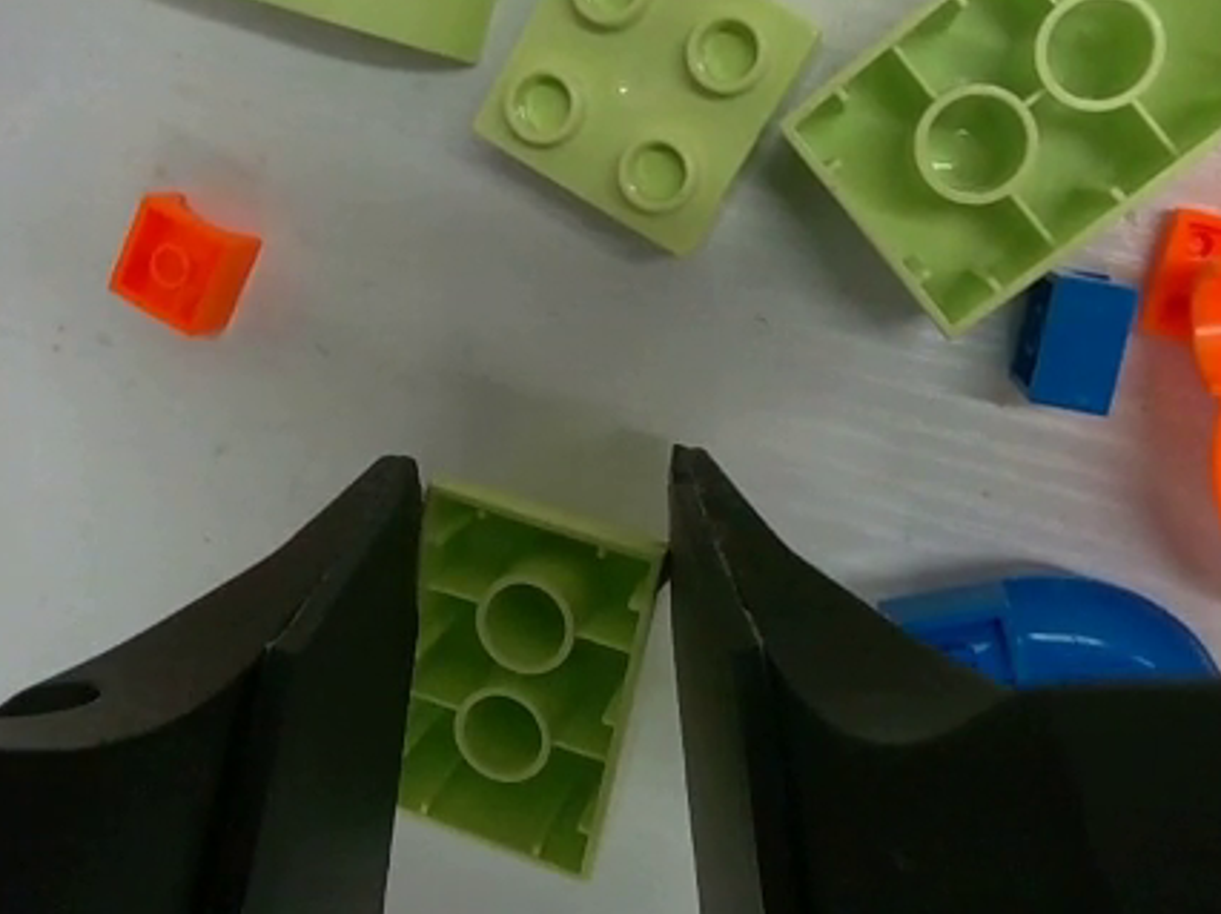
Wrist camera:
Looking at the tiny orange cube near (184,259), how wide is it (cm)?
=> 1.8 cm
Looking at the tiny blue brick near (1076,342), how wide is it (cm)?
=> 1.3 cm
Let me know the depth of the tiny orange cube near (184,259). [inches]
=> 6.4 in
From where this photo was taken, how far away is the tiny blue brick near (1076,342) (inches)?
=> 5.2 in
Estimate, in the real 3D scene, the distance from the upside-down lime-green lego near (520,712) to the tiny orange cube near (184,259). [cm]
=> 7.9 cm
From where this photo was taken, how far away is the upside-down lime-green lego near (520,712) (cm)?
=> 14.4 cm
